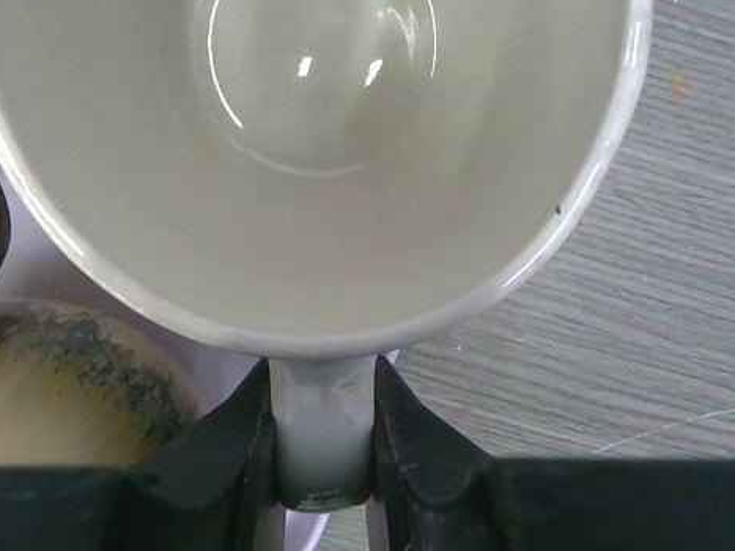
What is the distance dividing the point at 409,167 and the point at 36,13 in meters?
0.076

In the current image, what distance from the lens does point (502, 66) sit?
117 millimetres

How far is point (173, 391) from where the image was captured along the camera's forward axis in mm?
139

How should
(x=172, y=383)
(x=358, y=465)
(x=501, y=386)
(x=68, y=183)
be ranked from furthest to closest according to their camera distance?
1. (x=501, y=386)
2. (x=172, y=383)
3. (x=358, y=465)
4. (x=68, y=183)

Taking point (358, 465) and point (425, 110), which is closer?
point (358, 465)

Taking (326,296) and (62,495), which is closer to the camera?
(62,495)

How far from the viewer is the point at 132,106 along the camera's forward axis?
0.371 feet

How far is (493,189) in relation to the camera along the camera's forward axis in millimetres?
102

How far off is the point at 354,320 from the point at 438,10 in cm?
8.5

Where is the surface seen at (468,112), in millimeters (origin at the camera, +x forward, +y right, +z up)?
(126, 20, 33)

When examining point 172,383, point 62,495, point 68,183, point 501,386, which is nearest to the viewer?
point 62,495

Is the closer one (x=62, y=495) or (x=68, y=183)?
(x=62, y=495)

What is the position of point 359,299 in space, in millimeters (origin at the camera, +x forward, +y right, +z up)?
(92, -1, -4)

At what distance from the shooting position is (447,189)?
0.115 metres

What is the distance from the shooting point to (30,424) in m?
0.108

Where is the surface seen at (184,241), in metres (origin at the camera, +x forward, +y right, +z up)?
(0.099, -0.030, 0.005)

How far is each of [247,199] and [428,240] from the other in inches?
1.71

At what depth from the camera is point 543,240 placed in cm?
8.4

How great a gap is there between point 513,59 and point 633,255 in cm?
8.4

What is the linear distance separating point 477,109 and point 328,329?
0.061 m

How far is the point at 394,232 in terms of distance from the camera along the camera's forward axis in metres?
0.112

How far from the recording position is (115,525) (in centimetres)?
4.3

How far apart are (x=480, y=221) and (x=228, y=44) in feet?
0.269
